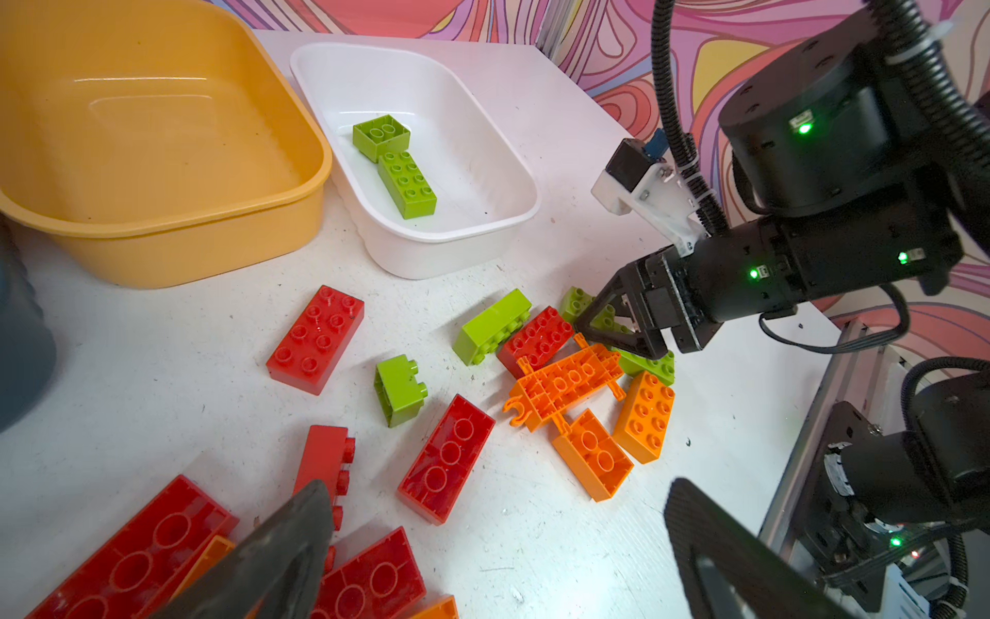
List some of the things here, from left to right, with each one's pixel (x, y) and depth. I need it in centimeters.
red toy brick: [135, 572], 14.7 cm
yellow plastic bin: [158, 143], 28.3 cm
red toy brick: [305, 359], 21.1 cm
red toy brick: [327, 449], 18.3 cm
green toy brick: [374, 138], 34.4 cm
red toy brick: [385, 579], 17.1 cm
green toy brick: [401, 398], 21.0 cm
green toy brick: [413, 197], 31.7 cm
red toy brick: [431, 487], 20.3 cm
green toy brick: [481, 336], 25.4 cm
white plastic bin: [484, 190], 37.8 cm
orange plastic toy piece: [542, 396], 24.9 cm
red toy brick: [545, 335], 28.9 cm
orange toy brick: [596, 460], 24.0 cm
orange toy brick: [642, 423], 26.8 cm

